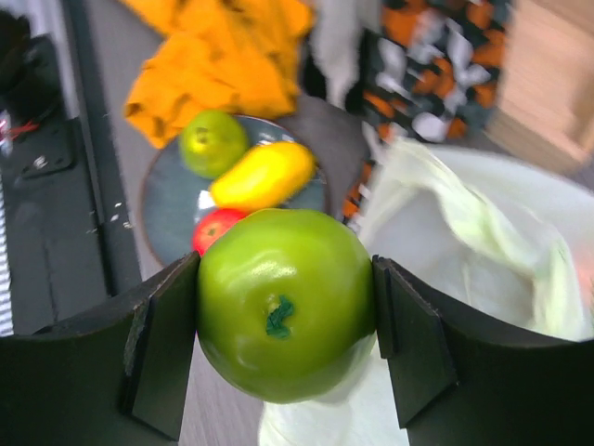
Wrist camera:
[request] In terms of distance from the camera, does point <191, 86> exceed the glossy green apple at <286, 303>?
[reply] Yes
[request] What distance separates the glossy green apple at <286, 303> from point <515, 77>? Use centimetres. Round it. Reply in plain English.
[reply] In the real scene, the glossy green apple at <286, 303> and point <515, 77> are separated by 52 centimetres, point to point.
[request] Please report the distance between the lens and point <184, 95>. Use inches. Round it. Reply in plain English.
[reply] The estimated depth of point <184, 95> from the camera is 18 inches.
